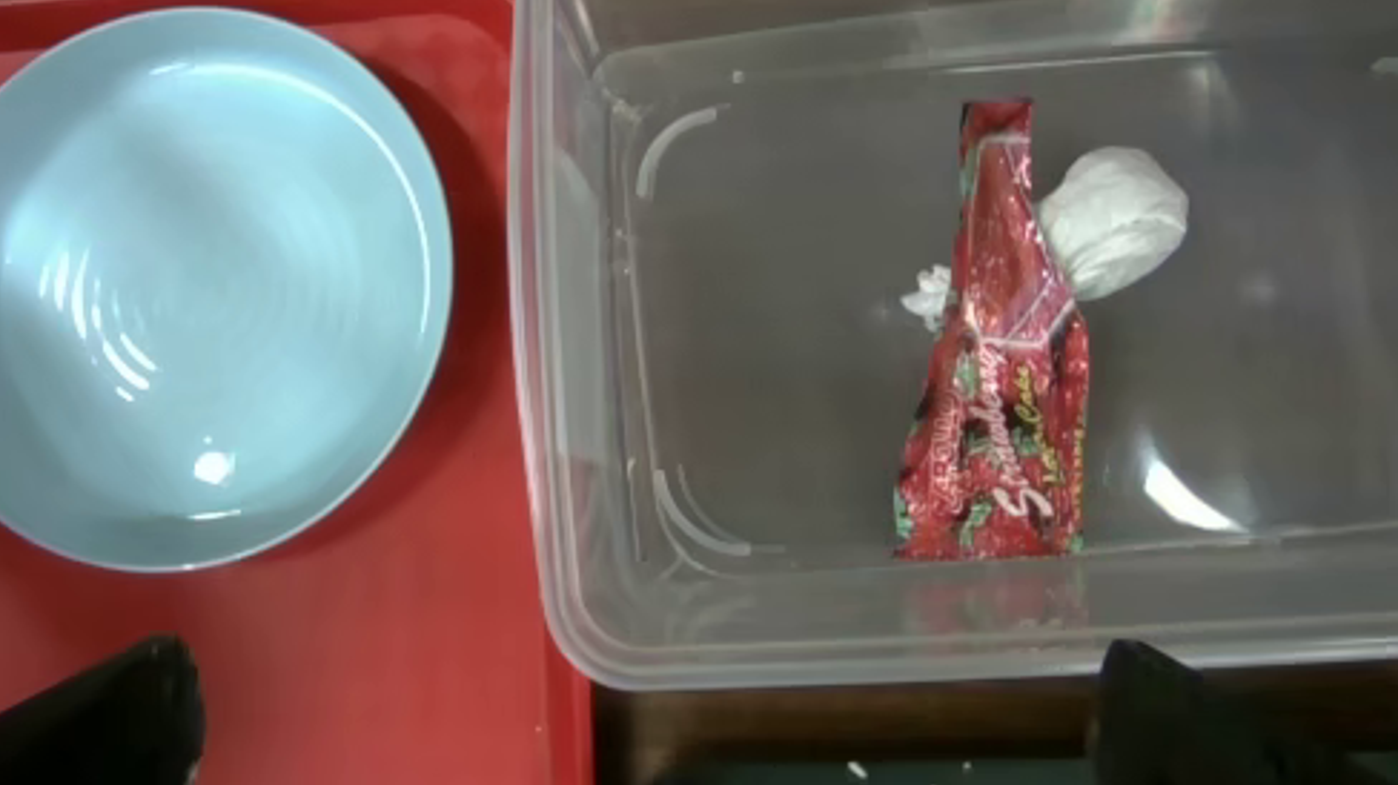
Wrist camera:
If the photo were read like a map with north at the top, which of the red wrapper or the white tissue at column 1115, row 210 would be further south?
The red wrapper
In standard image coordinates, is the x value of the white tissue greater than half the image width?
Yes
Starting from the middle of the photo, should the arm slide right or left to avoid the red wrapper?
Left
